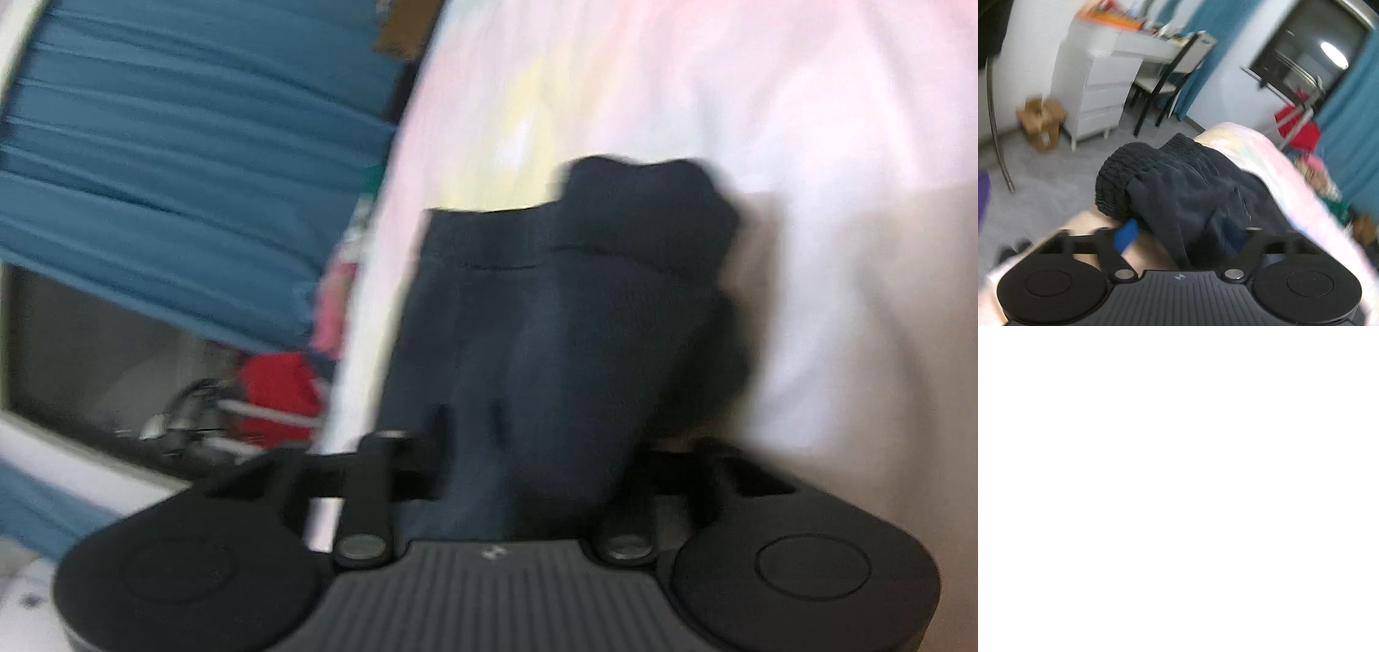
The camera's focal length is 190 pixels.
Of the point at column 1176, row 128 and the point at column 1099, row 135, the shallower in depth is the point at column 1099, row 135.
The Euclidean distance from the point at column 1206, row 92 to the point at column 1099, row 135 measures one hundred twenty-nine centimetres.
The distance of the point at column 1272, row 78 from the point at column 1320, row 142 is about eighty-two centimetres.
The segment joining the point at column 1016, row 154 and the point at column 1176, row 128 has a length of one hundred fifty-six centimetres.
The point at column 1272, row 78 appears at a camera distance of one hundred sixty-three centimetres.
